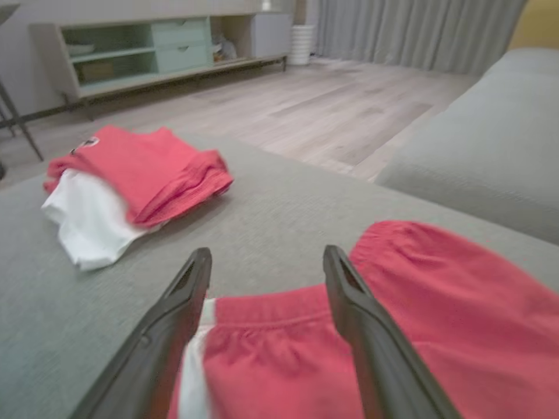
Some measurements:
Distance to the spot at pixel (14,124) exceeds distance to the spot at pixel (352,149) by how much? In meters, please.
I'd say 0.26 m.
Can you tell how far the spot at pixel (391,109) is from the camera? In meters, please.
Depth: 1.89 m.
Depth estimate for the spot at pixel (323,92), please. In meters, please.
Roughly 2.25 m from the viewpoint.
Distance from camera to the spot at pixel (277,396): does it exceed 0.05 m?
yes
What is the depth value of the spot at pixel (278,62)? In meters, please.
It's 3.17 m away.
